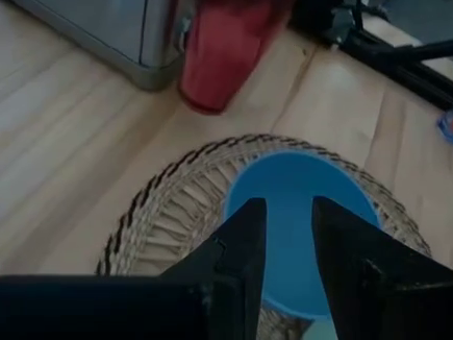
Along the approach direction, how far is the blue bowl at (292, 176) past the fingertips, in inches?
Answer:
9.0 inches
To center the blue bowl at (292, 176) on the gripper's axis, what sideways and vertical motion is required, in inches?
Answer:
0.8 inches right, then 3.4 inches down
